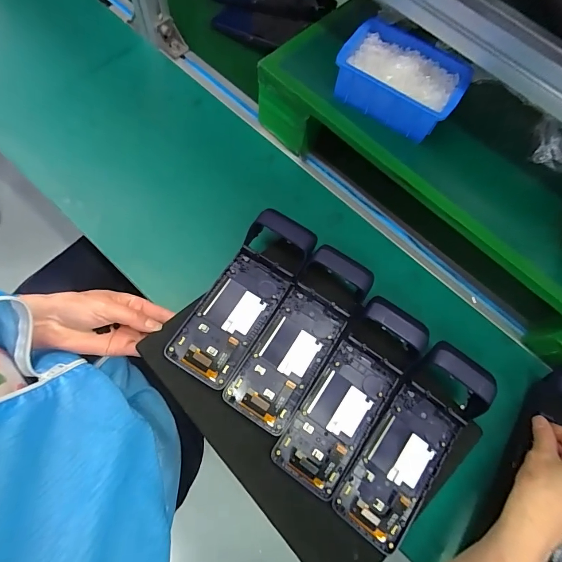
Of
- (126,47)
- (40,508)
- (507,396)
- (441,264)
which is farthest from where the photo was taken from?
(126,47)

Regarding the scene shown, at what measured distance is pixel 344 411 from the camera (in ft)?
1.361

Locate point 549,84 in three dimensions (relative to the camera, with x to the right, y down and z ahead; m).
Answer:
(0.278, -0.203, 0.367)

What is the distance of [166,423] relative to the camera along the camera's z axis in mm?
525

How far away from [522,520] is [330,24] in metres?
0.615

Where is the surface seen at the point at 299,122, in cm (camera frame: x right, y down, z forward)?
(2.6, -21.7, 48.5)

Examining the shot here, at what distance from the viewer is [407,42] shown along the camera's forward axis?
0.427 meters

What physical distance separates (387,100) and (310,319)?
0.274 m

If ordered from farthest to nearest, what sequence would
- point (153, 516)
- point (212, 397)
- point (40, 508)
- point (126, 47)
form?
point (126, 47)
point (212, 397)
point (153, 516)
point (40, 508)

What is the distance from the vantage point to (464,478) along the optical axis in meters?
0.430

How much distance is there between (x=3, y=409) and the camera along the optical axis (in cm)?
28.0

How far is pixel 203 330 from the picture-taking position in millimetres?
419

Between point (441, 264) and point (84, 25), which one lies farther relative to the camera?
point (84, 25)

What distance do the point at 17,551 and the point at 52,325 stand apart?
22.1 centimetres

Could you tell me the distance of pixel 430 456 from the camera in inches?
15.78

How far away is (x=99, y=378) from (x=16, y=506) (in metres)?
0.161

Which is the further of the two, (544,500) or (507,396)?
(507,396)

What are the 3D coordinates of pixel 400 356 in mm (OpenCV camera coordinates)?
(149, 94, 442)

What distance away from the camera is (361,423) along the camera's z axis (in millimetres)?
412

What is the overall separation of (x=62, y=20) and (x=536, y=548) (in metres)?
0.964

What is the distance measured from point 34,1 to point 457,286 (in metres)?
0.850

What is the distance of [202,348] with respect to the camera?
0.410 meters

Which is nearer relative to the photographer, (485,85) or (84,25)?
(485,85)
